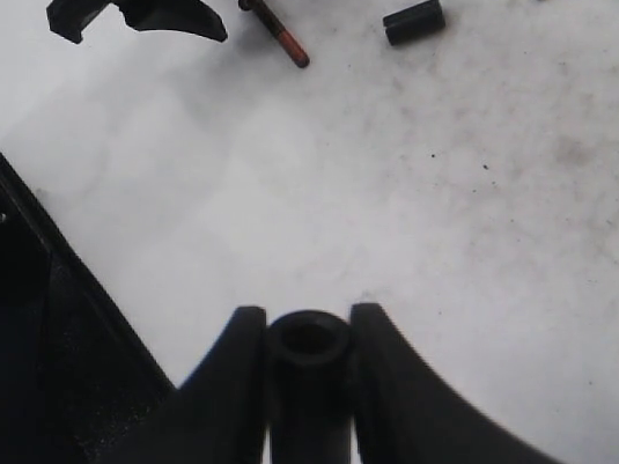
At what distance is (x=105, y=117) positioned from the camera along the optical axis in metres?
0.423

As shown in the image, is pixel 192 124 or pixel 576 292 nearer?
pixel 576 292

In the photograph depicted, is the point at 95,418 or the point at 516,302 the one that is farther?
the point at 95,418

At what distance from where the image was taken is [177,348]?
36.4 cm

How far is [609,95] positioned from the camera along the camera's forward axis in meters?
0.288

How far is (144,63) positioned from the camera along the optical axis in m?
0.418

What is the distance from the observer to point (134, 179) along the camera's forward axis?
1.318 ft

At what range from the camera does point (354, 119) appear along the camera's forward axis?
34.2 centimetres

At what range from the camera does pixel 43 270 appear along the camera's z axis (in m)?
0.412

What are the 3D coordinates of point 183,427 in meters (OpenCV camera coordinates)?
(-0.016, 0.025, 0.076)

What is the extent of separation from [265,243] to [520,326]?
0.152 m

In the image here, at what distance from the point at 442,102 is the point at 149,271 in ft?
0.713

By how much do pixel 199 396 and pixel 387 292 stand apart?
241 mm

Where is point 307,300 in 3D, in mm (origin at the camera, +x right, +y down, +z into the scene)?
(-1, 40, 336)

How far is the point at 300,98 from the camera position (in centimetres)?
36.0

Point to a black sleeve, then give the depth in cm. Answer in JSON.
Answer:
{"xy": [307, 405], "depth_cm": 10.7}

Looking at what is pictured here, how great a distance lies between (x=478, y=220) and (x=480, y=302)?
4.3 cm

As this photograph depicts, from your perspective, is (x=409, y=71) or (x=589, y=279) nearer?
(x=589, y=279)
